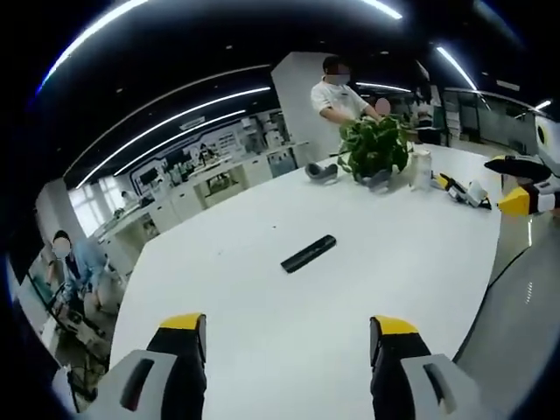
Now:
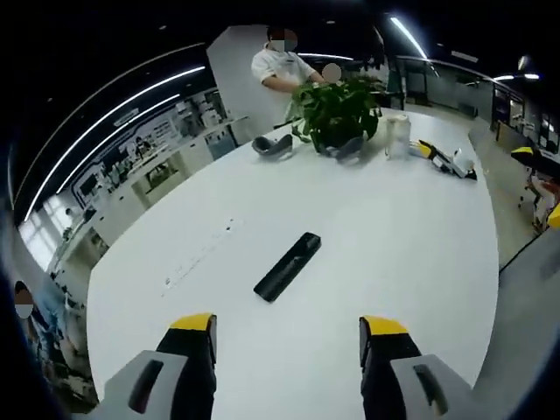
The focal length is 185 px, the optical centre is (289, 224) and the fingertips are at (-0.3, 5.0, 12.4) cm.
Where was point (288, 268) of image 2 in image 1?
[308, 254]
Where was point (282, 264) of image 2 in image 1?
[305, 252]
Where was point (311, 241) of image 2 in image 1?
[329, 241]
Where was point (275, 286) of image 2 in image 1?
[296, 264]
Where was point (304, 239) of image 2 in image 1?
[325, 239]
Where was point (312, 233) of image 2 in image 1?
[332, 235]
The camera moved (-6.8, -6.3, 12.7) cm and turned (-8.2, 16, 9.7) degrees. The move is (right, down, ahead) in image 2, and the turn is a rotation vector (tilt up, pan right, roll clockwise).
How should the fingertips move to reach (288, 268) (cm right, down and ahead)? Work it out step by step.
Match in image 1: (308, 254)
Lens distortion: small
With the camera's turn undone = (308, 254) rotated by (8.2, -16, -9.7) degrees = (259, 228)
Parallax in y = 228 - 268 = -40 px
Pixels from centre = 228 - 224 = 4 px
Depth = (focal length · move down - pixels from centre · move ahead) / parallax = (185 · (-6.3) - 4 · 12.7) / (-40) = (-1165.5 - 50.8) / (-40) = -1216.3 / (-40) = 30.4 cm
Right of the camera = (x - centre x) · depth / focal length = (288 - 289) · 30.4 / 185 = -0.2 cm
Down from the camera = (y - centre y) · depth / focal length = (268 - 224) · 30.4 / 185 = 7.2 cm
Offset = (right, down, depth) - fingertips = (-0.2, 7.2, 30.4) - (-0.3, 5.0, 12.4) = (0.1, 2.2, 18.0) cm
Between the fingers? no
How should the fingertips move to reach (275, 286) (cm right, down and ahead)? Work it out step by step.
Match in image 1: (296, 264)
Lens distortion: small
With the camera's turn undone = (296, 264) rotated by (8.2, -16, -9.7) degrees = (249, 240)
Parallax in y = 240 - 286 = -46 px
Pixels from centre = 240 - 224 = 16 px
Depth = (focal length · move down - pixels from centre · move ahead) / parallax = (185 · (-6.3) - 16 · 12.7) / (-46) = (-1165.5 - 203.2) / (-46) = -1368.7 / (-46) = 29.8 cm
Right of the camera ≈ -2.4 cm
Down from the camera ≈ 10.4 cm
Offset = (right, down, depth) - fingertips = (-2.4, 10.4, 29.8) - (-0.3, 5.0, 12.4) = (-2.1, 5.4, 17.4) cm
Between the fingers? no
